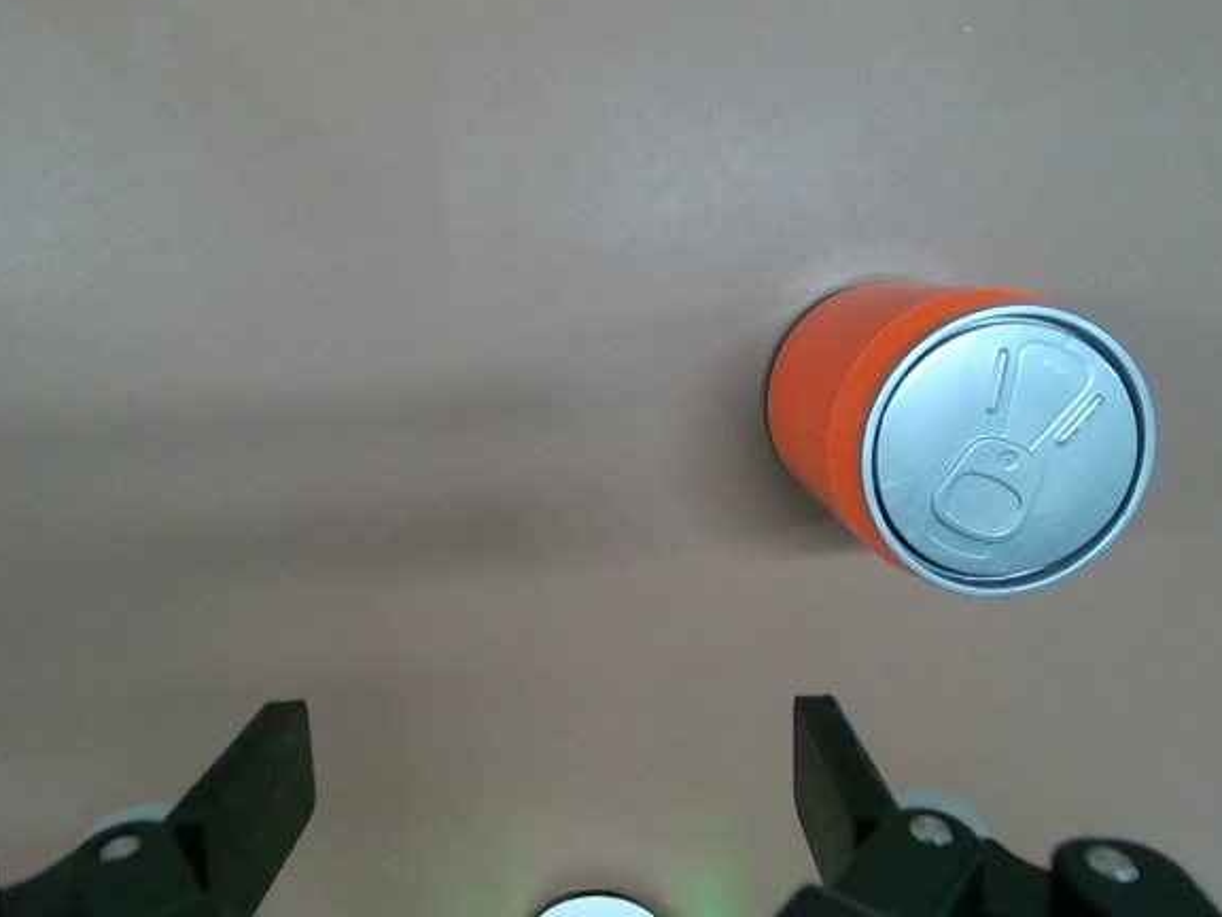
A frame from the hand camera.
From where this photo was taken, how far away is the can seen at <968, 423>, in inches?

17.6 in

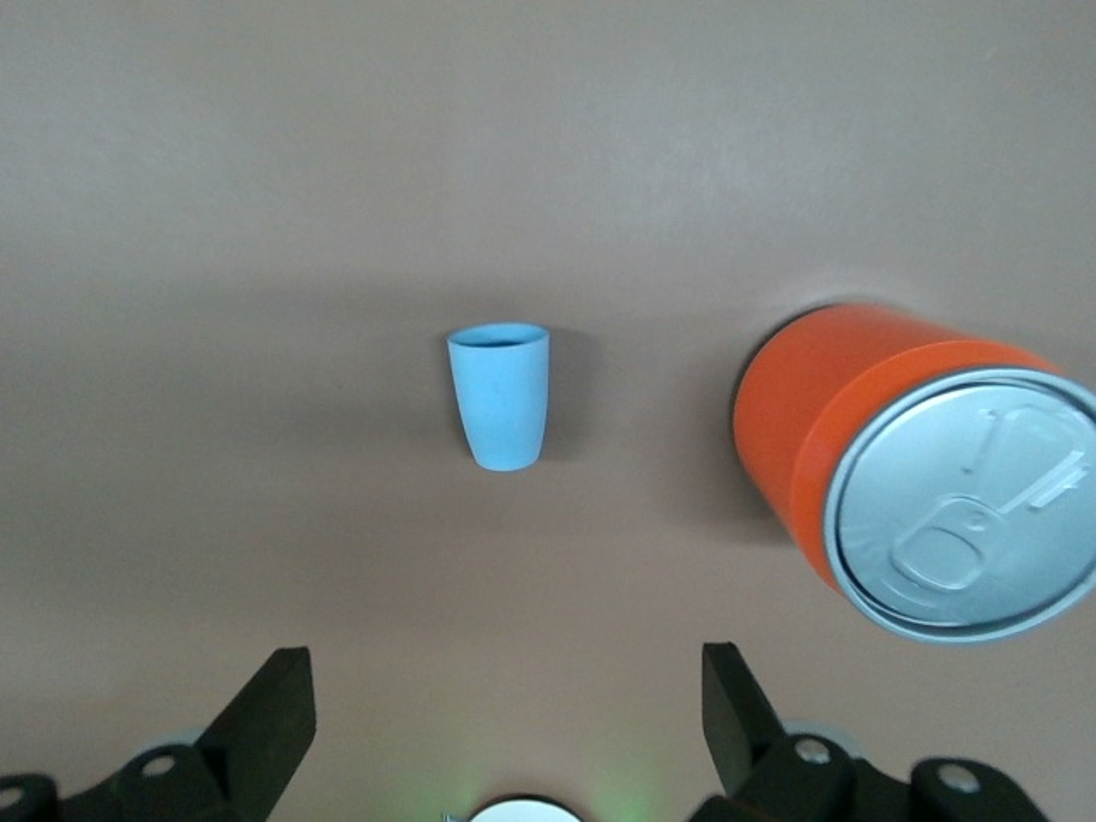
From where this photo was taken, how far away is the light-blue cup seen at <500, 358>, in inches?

19.4 in

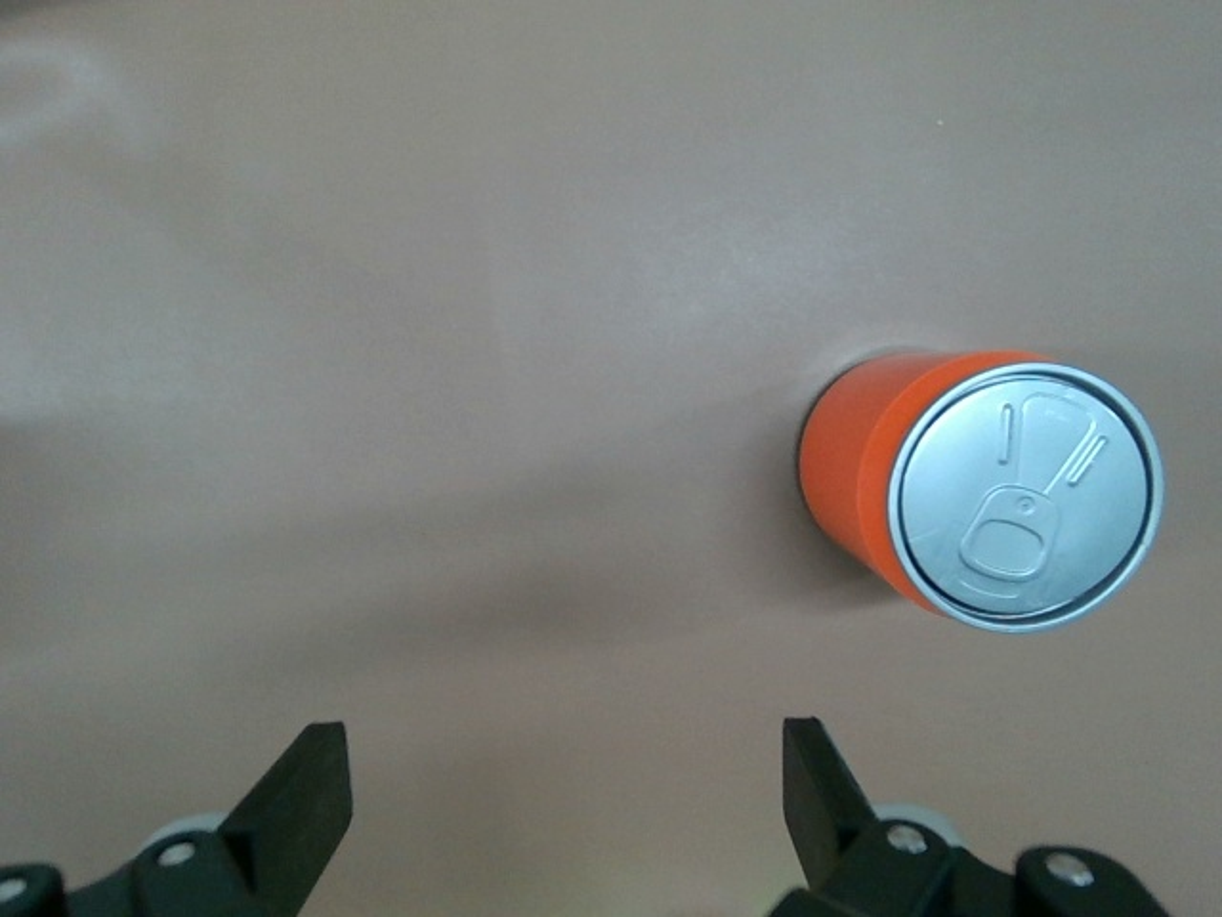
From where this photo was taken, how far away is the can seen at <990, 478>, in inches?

17.4 in

